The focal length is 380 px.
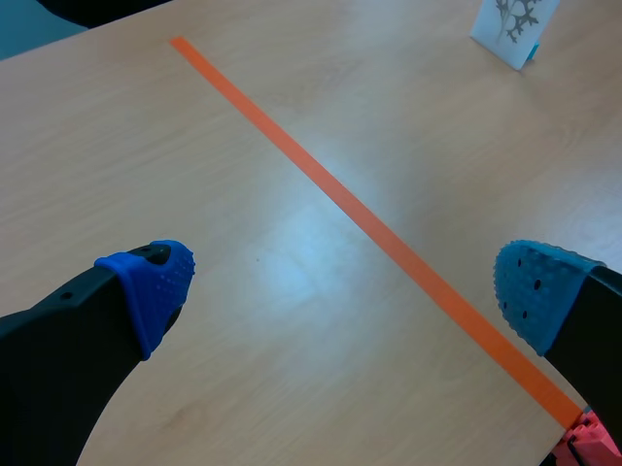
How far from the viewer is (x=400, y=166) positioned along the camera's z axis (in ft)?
1.224

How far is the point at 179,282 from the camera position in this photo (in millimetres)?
104

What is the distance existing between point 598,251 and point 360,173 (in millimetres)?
218

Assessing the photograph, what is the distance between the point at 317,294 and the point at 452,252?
0.398 feet

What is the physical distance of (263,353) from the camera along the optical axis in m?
0.286

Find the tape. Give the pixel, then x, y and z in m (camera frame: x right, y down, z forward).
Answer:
(369, 224), at (0.049, -0.014, 0.341)

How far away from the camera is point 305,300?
0.306 m

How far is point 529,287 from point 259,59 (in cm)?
44.1

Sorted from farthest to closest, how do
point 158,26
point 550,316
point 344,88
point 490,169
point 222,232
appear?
point 158,26 → point 344,88 → point 490,169 → point 222,232 → point 550,316

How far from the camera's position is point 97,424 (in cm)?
26.2

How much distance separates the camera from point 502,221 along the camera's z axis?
1.119 feet

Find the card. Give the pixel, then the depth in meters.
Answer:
[512,27], 0.437 meters

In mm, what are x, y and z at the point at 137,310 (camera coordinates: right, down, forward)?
(-42, 16, 89)

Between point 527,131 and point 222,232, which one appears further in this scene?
point 527,131

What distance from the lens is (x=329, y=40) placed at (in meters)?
0.469

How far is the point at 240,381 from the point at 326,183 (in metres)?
0.191

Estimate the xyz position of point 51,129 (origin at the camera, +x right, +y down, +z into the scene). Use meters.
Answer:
(-0.280, -0.119, 0.404)

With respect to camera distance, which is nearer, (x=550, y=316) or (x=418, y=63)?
(x=550, y=316)

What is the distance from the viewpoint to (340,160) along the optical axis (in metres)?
0.378
